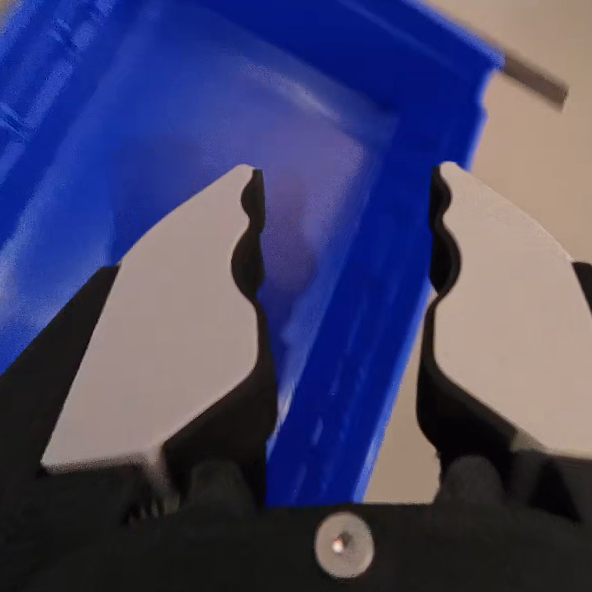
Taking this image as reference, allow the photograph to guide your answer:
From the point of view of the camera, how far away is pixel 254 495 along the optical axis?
32.0 centimetres

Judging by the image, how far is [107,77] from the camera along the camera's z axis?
29.5 centimetres

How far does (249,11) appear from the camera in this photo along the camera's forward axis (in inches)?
11.49

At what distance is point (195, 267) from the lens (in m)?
0.096

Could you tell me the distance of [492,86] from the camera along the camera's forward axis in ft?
1.183

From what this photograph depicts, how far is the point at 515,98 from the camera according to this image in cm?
36.6

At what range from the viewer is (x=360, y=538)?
5.7 cm
